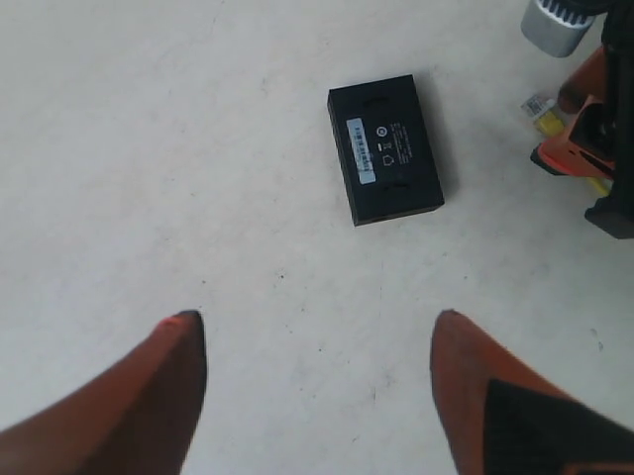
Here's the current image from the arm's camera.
the black network box located at (388, 167) tip-to-tip length ... 8.3 cm.
the black network box located at (388, 167) depth estimate ... 28.7 cm.
width across the black network box located at (388, 167) ... 5.3 cm.
